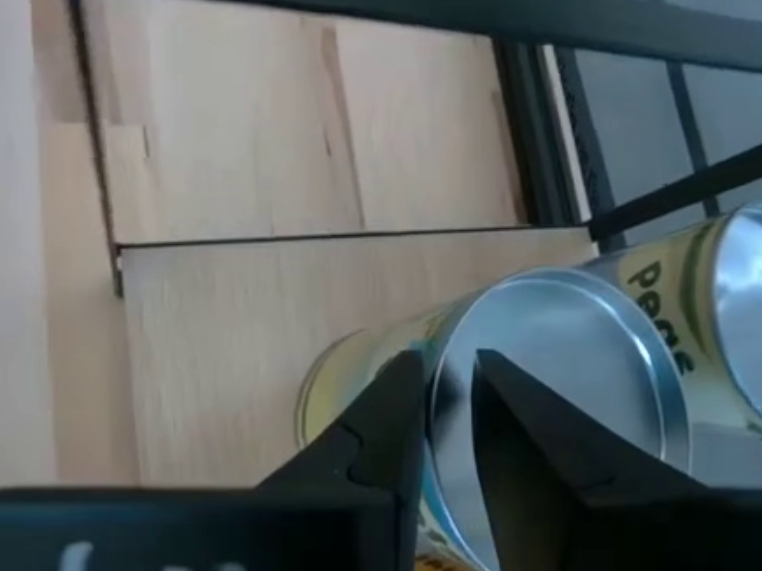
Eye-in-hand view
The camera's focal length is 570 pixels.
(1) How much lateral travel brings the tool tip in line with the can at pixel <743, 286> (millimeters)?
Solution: Right 80 mm.
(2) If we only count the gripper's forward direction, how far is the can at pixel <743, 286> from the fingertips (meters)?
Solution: 0.041 m.
